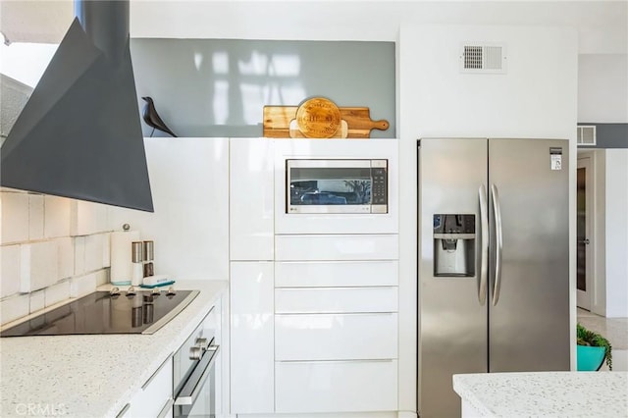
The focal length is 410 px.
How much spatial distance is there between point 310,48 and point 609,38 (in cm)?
199

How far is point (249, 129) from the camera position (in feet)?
9.29

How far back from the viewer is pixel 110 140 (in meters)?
1.45

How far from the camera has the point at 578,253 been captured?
17.2ft

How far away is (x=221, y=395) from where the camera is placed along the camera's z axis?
2326mm

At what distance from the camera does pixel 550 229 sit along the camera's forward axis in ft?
7.90

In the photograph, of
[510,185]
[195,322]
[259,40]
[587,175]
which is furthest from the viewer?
[587,175]

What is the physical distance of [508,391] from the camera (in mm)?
903

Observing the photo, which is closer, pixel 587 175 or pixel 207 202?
pixel 207 202

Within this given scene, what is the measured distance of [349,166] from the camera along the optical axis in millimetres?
2457

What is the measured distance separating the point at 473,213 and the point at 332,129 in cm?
106

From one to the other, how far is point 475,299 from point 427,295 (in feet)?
0.90

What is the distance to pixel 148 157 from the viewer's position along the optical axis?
2.43 meters

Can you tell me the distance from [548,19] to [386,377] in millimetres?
2420

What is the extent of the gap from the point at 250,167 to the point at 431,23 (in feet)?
4.77

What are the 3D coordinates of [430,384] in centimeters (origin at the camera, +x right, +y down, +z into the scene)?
(69, 104, 242)

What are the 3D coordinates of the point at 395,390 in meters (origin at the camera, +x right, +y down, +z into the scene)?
(0.50, 1.10, 2.47)

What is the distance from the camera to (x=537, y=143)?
7.89 feet

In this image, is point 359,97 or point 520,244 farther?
point 359,97

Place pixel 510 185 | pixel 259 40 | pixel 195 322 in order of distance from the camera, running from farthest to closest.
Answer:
1. pixel 259 40
2. pixel 510 185
3. pixel 195 322

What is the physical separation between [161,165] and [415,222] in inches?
62.0

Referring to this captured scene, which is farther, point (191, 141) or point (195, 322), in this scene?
point (191, 141)

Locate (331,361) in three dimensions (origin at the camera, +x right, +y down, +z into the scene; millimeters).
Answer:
(104, 921, 2457)
